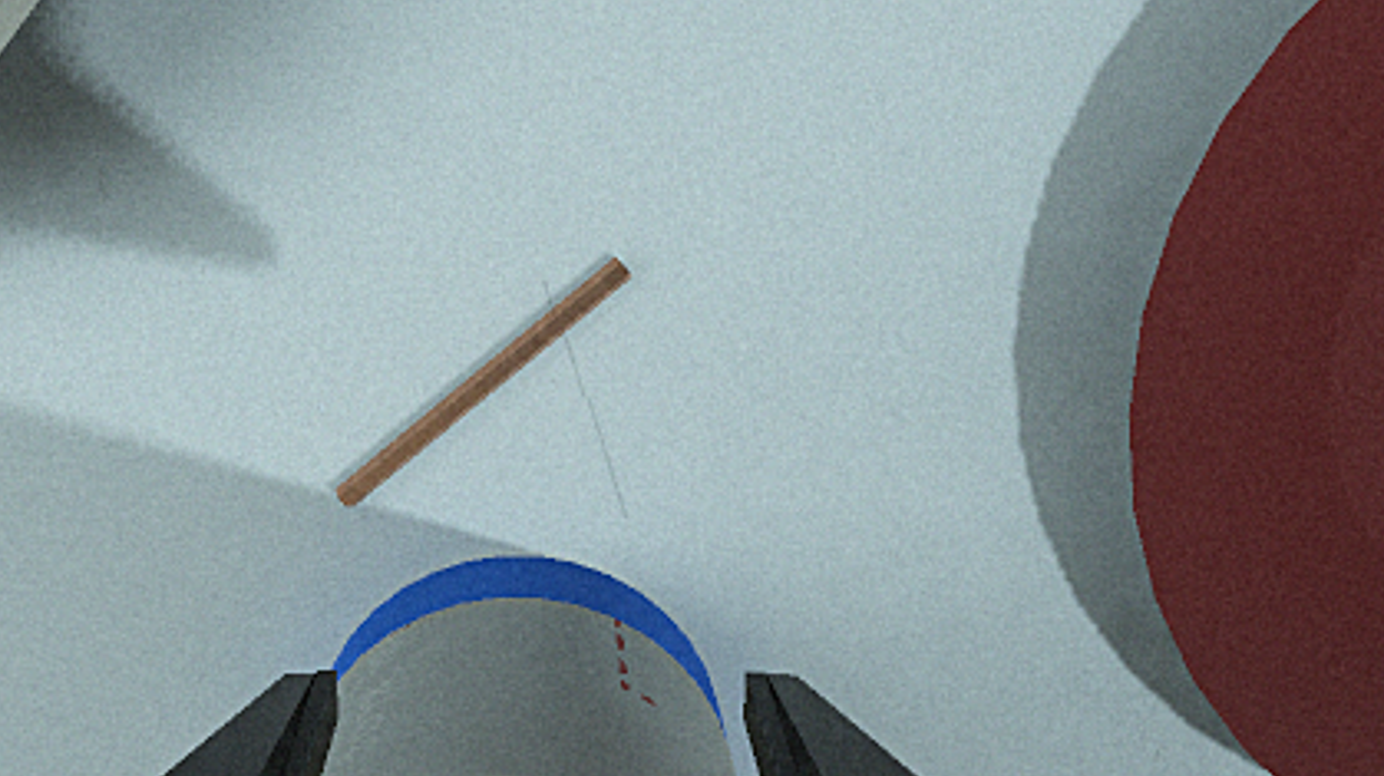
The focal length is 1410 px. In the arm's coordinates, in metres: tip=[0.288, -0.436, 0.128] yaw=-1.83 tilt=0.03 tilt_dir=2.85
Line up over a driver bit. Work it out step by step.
Driver bit: at (483, 381)
Going straight down, the gripper lands at: (542, 394)
Gap right in the image ≈ -0.008 m
Gap up in the image ≈ 0.003 m
Image right, in the arm's axes = (cos(yaw), sin(yaw)) = (cos(-1.83), sin(-1.83)) = (-0.256, -0.967)
Image up, in the arm's axes = (-sin(yaw), cos(yaw)) = (0.967, -0.256)
Move = gap right · image right + gap up · image up = -0.008 · (-0.256, -0.967) + 0.003 · (0.967, -0.256) = (0.005, 0.007) m
Goal = tip + move = (0.288, -0.436) + (0.005, 0.007) = (0.293, -0.429) m
Distance to move = √(0.005² + 0.007²) = 0.009 m
Lined up before moving (within 0.02 m)? 0.009 < 0.02, so yes
